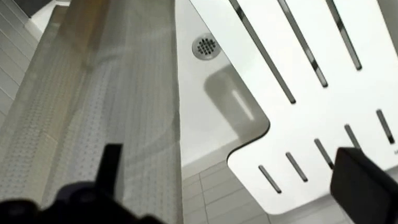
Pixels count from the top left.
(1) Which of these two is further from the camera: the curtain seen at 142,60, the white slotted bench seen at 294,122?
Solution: the white slotted bench
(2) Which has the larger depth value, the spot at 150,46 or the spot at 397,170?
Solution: the spot at 397,170
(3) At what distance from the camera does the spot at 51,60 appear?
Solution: roughly 30.4 inches
